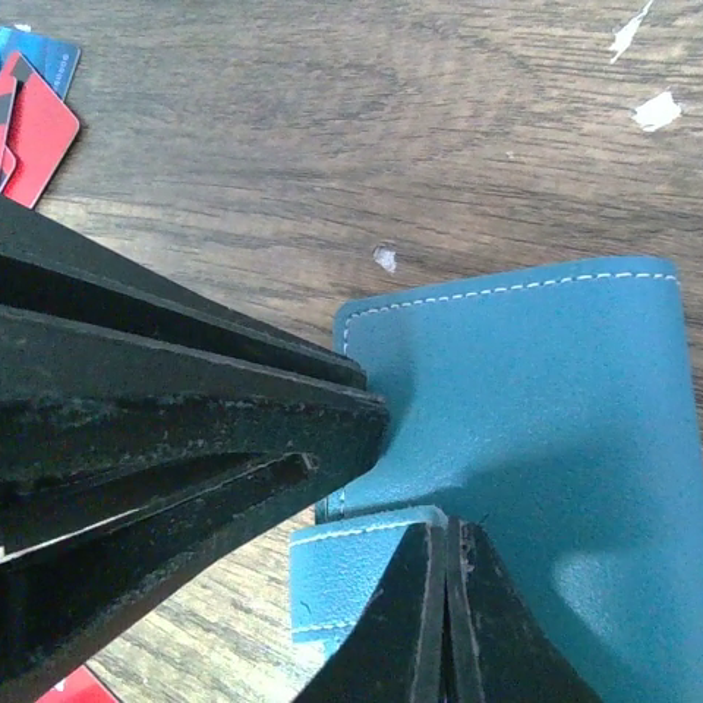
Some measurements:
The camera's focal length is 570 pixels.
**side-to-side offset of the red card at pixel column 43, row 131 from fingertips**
13.6 centimeters left

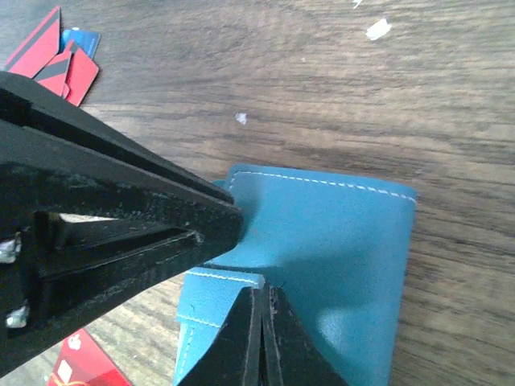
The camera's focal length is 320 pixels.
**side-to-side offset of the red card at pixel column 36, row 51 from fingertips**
18.6 centimeters left

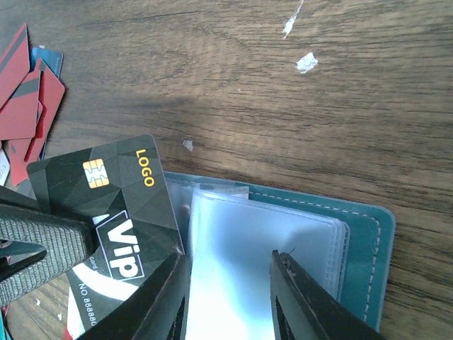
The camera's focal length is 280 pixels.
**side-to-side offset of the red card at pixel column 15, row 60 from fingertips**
19.4 centimeters left

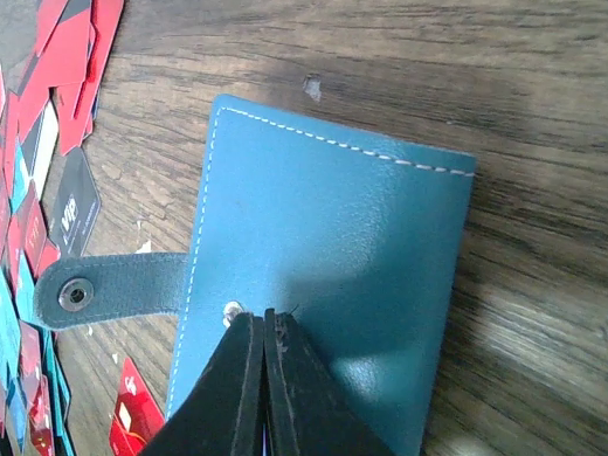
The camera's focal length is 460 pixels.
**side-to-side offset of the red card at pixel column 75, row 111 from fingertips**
10.3 centimeters left

